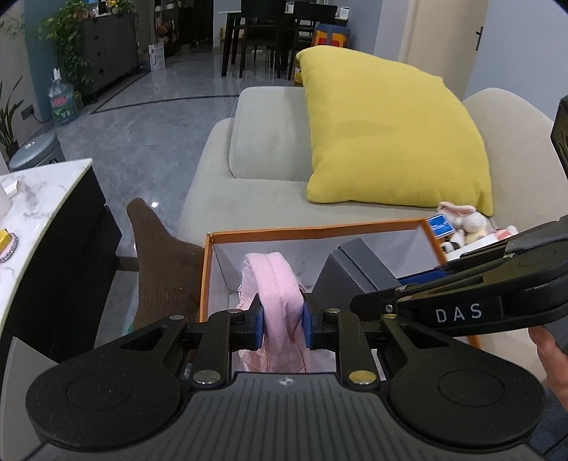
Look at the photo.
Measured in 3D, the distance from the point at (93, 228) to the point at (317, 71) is 70 centimetres.
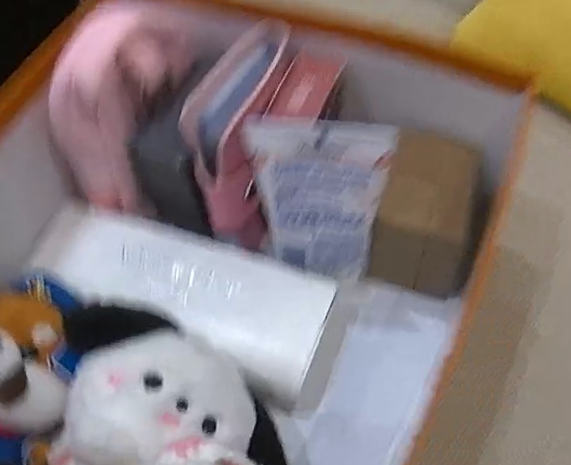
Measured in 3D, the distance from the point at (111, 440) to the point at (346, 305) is 14 centimetres.
